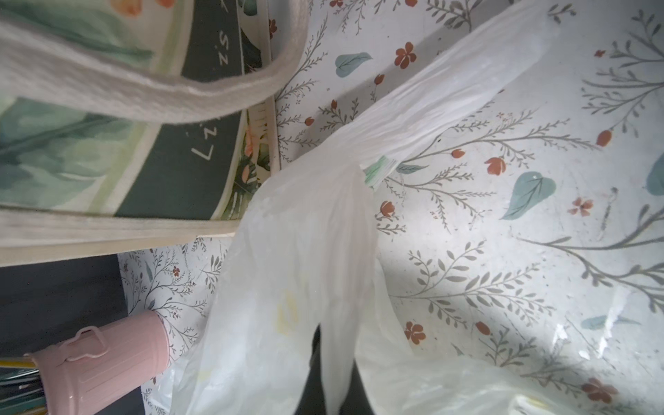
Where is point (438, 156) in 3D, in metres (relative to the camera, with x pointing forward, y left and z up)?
(0.170, -0.078, 0.035)

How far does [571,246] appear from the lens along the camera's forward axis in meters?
0.140

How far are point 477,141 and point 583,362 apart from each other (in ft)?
0.464

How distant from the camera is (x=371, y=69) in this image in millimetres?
189

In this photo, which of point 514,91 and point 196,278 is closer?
point 514,91

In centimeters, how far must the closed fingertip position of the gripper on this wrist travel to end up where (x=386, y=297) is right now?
10.7

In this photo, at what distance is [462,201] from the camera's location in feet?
0.540

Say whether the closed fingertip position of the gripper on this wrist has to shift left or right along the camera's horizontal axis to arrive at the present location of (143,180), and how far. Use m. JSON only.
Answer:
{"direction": "left", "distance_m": 0.094}

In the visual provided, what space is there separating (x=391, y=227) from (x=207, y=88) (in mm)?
150

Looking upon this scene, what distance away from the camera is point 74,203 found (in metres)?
0.100

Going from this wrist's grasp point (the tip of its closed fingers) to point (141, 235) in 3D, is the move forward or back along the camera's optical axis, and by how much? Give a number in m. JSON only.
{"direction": "forward", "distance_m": 0.038}

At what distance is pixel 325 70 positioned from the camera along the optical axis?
0.207 m

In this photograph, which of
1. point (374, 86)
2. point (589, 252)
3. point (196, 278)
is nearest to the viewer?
point (589, 252)

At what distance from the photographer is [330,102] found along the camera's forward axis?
206 mm

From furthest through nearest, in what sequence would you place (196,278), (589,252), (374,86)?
(196,278), (374,86), (589,252)

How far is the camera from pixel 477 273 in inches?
6.40

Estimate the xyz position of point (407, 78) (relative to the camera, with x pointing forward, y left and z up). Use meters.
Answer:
(0.177, -0.058, 0.092)

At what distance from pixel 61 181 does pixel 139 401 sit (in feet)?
1.671

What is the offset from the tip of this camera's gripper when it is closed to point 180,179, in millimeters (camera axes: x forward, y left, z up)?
(39, 86, 66)

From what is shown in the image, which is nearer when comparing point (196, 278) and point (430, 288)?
point (430, 288)

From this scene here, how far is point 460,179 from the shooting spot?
6.48 inches

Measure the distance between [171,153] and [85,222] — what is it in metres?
0.046

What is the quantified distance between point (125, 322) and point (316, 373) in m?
0.388

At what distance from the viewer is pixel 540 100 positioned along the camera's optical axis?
14.4cm

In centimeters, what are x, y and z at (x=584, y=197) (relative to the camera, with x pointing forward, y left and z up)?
(13.7, -14.9, 0.6)

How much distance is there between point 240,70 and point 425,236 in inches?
6.88

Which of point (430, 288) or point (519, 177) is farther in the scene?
point (430, 288)
